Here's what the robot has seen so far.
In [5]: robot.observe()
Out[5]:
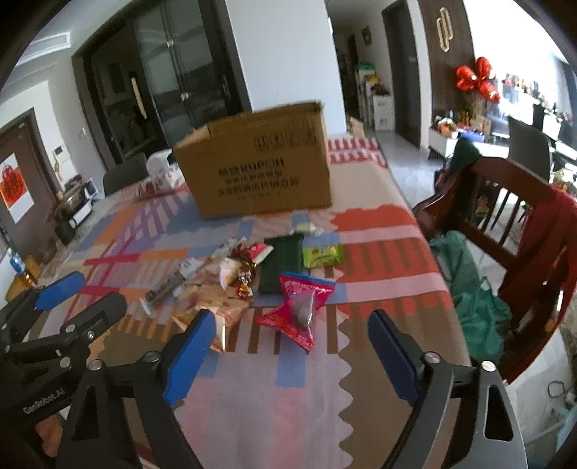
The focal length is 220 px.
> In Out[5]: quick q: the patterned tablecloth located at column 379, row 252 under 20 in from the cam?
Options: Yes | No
Yes
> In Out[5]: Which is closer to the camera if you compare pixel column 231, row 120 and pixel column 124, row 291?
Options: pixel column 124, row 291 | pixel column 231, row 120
pixel column 124, row 291
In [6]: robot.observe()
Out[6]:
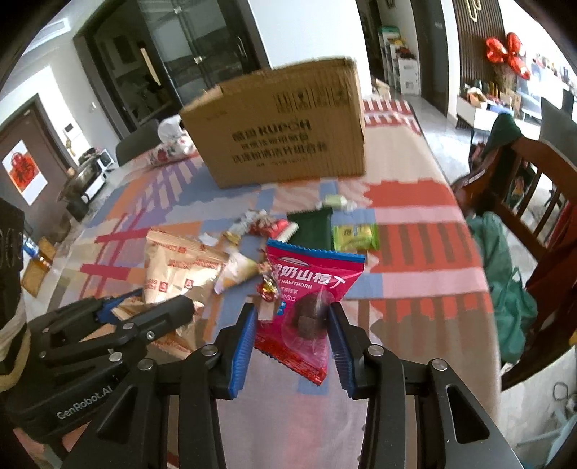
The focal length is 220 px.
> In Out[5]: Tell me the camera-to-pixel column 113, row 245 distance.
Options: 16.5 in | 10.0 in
16.5 in
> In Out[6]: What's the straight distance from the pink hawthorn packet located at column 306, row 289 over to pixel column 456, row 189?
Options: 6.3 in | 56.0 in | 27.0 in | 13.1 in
13.1 in
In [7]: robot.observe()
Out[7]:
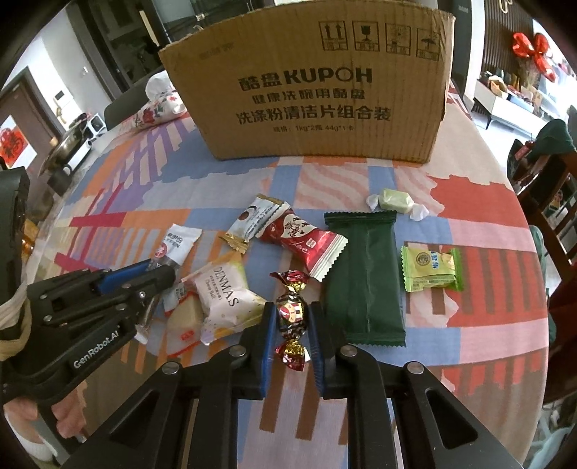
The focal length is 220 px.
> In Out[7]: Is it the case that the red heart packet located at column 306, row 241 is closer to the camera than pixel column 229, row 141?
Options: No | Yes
Yes
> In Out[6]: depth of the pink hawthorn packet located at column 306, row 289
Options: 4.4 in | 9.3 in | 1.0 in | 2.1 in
4.4 in
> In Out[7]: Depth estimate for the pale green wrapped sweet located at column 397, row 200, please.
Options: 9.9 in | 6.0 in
6.0 in
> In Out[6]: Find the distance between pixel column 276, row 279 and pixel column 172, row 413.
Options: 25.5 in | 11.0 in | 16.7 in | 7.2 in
7.2 in
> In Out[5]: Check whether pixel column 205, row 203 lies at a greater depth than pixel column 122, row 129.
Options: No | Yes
No
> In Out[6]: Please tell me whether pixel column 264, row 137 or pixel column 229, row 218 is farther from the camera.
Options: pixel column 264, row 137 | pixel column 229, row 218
pixel column 229, row 218
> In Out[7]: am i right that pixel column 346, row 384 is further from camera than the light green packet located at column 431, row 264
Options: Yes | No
No
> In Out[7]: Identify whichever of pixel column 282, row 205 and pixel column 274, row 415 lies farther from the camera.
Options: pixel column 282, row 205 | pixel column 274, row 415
pixel column 282, row 205
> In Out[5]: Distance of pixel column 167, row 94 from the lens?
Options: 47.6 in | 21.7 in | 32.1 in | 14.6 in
47.6 in
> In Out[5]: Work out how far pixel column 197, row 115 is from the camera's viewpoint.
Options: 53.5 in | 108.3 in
53.5 in
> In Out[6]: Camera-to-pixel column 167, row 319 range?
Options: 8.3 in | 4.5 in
4.5 in
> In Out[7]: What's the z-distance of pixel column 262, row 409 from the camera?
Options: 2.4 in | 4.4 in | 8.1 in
4.4 in
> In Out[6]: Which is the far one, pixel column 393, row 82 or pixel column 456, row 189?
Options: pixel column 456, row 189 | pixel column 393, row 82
pixel column 393, row 82
